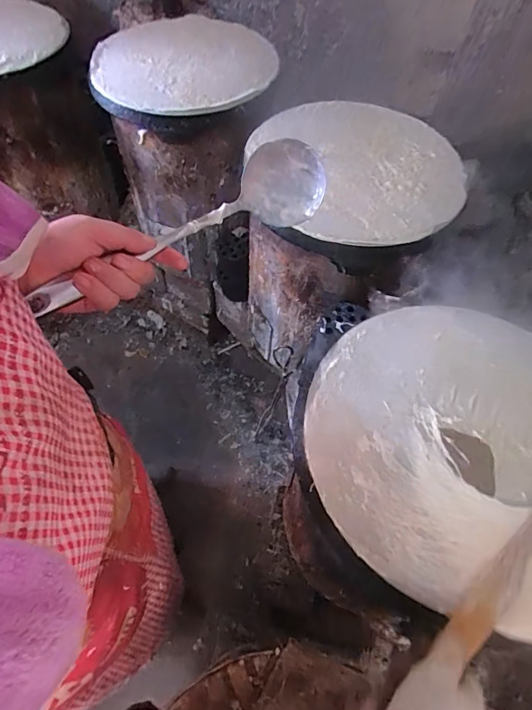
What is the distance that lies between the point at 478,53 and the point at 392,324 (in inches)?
55.80

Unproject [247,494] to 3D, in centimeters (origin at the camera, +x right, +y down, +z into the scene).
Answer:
(-5.6, 42.8, 129.9)

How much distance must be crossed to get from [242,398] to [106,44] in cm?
102.5

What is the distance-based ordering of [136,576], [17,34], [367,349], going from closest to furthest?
[136,576] < [367,349] < [17,34]

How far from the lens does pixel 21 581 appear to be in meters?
0.184

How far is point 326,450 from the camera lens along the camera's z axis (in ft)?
1.577

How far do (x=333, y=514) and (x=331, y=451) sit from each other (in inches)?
2.65

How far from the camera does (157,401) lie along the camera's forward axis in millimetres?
1457

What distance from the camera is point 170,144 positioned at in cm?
88.3

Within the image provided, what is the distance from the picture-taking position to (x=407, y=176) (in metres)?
0.731

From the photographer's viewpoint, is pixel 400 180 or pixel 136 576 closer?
pixel 136 576

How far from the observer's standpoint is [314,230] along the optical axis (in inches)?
25.96

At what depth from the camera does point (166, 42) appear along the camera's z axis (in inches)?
36.97

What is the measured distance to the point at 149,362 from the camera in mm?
1526

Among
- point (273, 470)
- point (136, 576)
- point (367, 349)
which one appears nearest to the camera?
point (136, 576)

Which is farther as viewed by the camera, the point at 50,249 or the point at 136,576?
the point at 136,576

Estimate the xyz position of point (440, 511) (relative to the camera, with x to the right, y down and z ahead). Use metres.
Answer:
(0.186, 0.166, 0.450)

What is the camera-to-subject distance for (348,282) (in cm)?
71.9

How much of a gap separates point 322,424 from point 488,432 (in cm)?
19.3

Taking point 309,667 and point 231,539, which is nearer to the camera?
point 309,667

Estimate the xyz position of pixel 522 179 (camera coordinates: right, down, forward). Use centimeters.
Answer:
(87.5, -59.9, 144.4)

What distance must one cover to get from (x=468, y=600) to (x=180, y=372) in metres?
1.222

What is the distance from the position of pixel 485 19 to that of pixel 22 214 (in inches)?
67.30
